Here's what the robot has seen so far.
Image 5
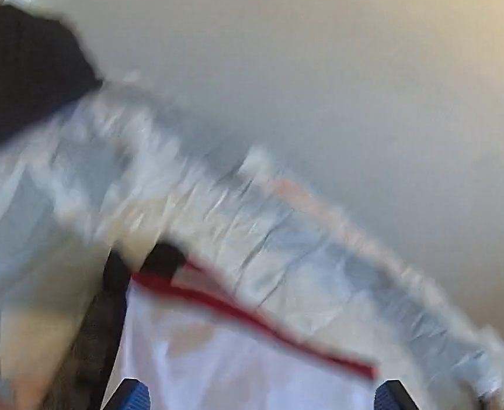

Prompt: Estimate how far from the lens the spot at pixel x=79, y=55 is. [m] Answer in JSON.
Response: {"estimate_m": 0.418}

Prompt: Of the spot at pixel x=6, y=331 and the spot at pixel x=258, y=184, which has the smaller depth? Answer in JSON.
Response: {"estimate": "spot at pixel x=6, y=331"}

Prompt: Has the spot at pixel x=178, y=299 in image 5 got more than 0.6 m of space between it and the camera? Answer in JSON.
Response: {"estimate": false}

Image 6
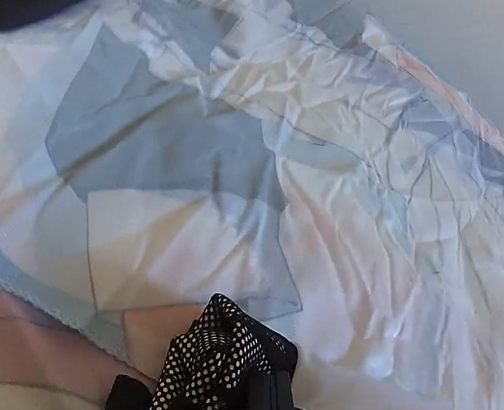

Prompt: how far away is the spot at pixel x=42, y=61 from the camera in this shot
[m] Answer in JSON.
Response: {"estimate_m": 0.186}

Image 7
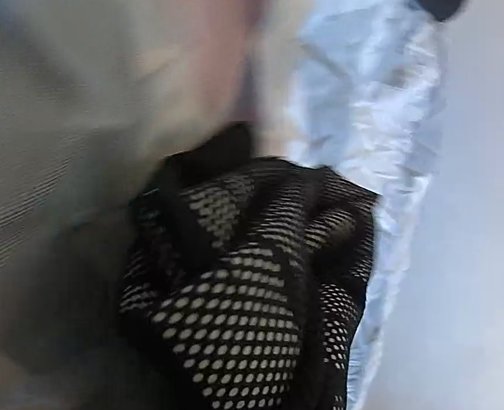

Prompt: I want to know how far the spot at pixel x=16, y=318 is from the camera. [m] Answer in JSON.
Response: {"estimate_m": 0.079}

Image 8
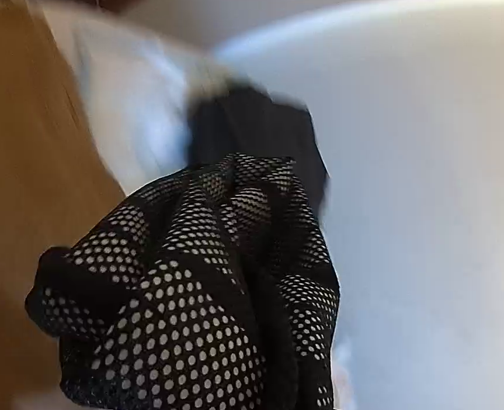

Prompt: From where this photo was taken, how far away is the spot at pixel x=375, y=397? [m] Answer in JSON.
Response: {"estimate_m": 0.931}

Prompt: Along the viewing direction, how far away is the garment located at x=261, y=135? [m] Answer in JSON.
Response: {"estimate_m": 0.413}

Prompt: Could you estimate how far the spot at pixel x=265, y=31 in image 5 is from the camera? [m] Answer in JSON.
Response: {"estimate_m": 0.756}

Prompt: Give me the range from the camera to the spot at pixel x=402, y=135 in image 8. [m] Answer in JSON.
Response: {"estimate_m": 0.819}

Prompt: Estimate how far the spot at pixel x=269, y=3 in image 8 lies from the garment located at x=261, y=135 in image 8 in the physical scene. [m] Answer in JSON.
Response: {"estimate_m": 0.636}

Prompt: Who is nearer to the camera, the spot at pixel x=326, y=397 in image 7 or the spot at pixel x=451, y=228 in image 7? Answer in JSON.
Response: {"estimate": "spot at pixel x=326, y=397 in image 7"}

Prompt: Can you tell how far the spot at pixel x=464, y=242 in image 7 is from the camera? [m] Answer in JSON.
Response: {"estimate_m": 0.775}

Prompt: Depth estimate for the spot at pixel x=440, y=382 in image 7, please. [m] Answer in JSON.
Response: {"estimate_m": 0.887}

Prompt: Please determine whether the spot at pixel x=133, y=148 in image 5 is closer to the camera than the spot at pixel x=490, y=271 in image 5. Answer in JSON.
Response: {"estimate": true}

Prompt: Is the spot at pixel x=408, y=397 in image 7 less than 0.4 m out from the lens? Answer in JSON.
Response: {"estimate": false}

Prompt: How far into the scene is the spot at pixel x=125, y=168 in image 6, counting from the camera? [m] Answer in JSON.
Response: {"estimate_m": 0.163}

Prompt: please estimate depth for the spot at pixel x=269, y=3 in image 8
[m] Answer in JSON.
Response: {"estimate_m": 0.849}

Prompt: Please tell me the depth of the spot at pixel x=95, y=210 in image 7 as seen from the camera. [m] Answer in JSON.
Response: {"estimate_m": 0.097}

